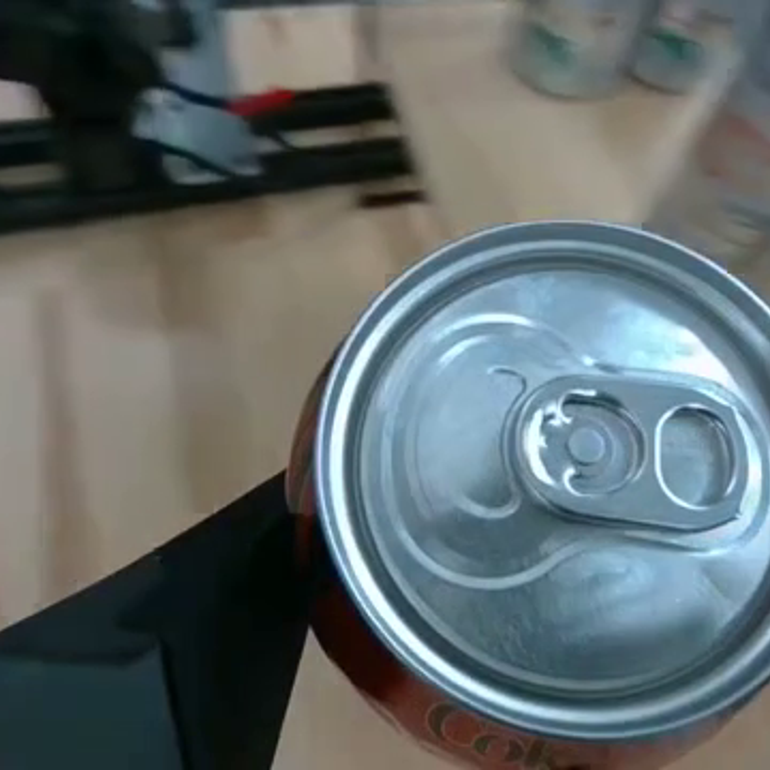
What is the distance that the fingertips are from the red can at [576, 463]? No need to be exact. I estimate 4 centimetres.
